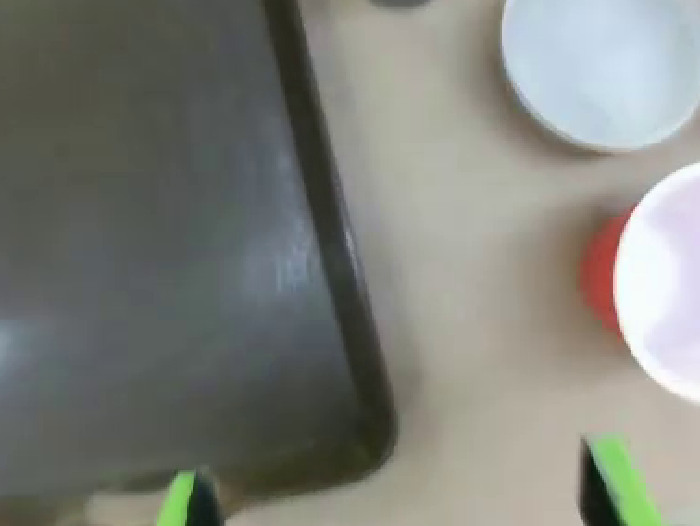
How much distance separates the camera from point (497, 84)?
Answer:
It's roughly 34.1 cm from the lens.
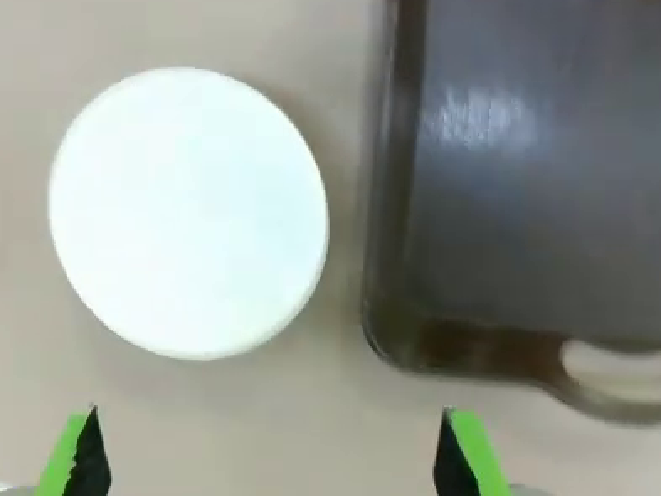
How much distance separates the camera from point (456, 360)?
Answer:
It's roughly 27.2 cm from the lens.
